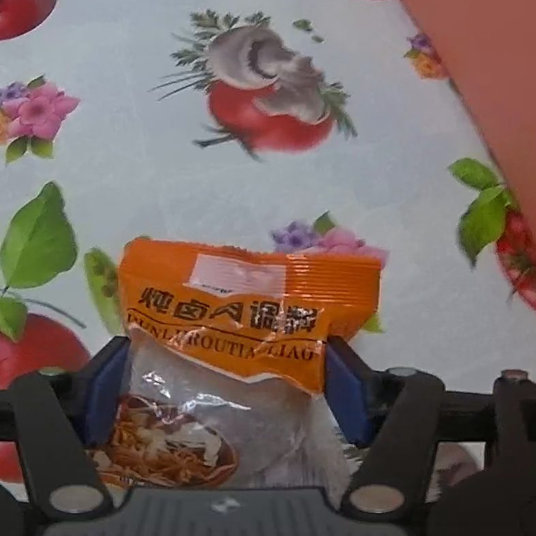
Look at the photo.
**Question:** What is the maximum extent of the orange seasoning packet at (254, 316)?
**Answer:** 7.5cm

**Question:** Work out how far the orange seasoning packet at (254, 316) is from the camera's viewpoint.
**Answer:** 14.8cm

